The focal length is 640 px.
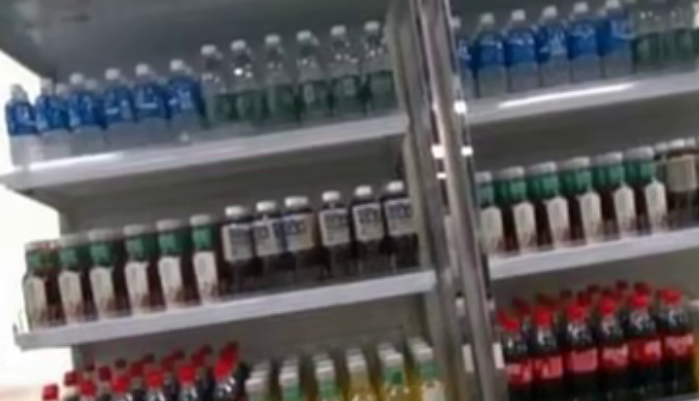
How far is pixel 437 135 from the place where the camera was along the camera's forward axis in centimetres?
125.6

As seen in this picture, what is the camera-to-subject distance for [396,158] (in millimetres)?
1601

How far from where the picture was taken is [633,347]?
1.324m

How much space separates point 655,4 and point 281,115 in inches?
34.51

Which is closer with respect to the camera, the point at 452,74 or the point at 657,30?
the point at 452,74

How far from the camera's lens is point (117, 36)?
1.588m

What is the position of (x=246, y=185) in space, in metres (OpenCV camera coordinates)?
(-0.259, -0.033, 1.621)

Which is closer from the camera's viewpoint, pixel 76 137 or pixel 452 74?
pixel 452 74

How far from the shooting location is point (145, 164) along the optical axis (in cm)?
135.0

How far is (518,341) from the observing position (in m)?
1.319

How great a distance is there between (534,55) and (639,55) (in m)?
0.239

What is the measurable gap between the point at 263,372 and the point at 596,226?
776 millimetres

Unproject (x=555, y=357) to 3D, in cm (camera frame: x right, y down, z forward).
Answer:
(42.9, 32.6, 131.3)

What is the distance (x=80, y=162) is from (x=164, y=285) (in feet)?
1.031

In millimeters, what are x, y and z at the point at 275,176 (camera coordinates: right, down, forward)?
(-184, -57, 1606)

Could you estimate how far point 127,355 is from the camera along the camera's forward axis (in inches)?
62.47

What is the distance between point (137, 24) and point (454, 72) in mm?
774

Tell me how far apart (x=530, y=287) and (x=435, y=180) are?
1.726ft

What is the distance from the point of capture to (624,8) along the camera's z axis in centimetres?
148.6

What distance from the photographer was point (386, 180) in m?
1.659
